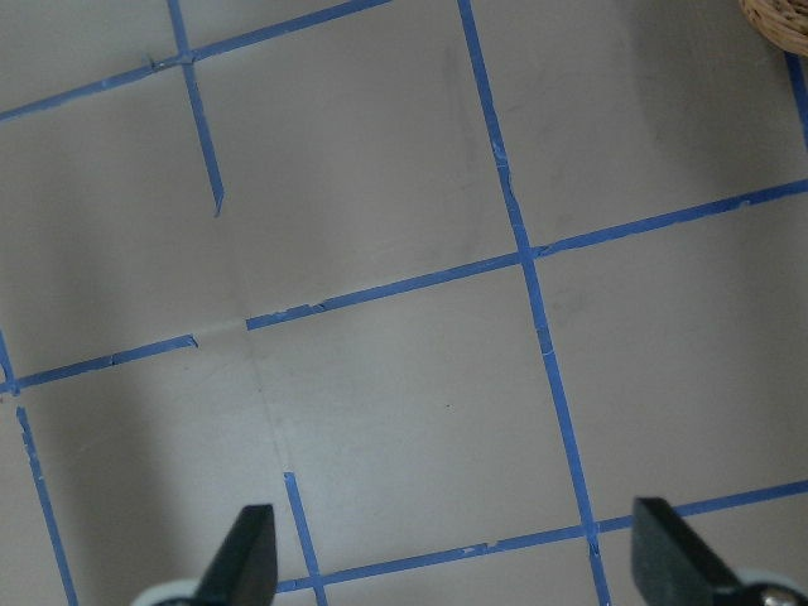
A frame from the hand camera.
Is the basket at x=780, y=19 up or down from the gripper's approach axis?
up
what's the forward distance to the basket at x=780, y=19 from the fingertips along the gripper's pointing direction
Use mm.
254 mm
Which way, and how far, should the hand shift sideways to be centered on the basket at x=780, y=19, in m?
right: 0.237 m
